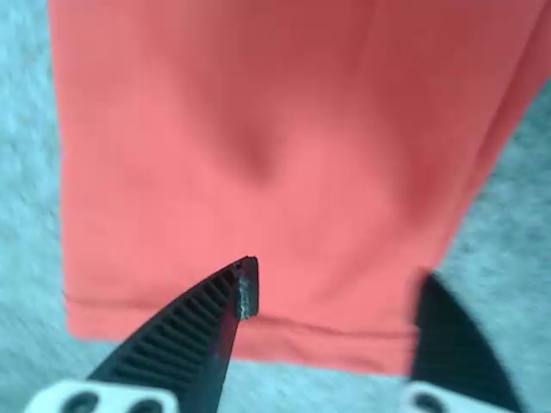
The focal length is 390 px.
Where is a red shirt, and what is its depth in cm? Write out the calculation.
Location: (259, 128)
Edge pixels: (63, 187), (478, 187)
Size in pixels = 478 - 63 = 415 px
Actual size: about 17.3 cm
Depth = focal length * actual size / size in pixels = 390 * 17.3 / 415 = 16.3 cm
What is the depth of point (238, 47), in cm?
14.1
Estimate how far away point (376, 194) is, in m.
0.160
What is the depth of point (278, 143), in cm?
15.4
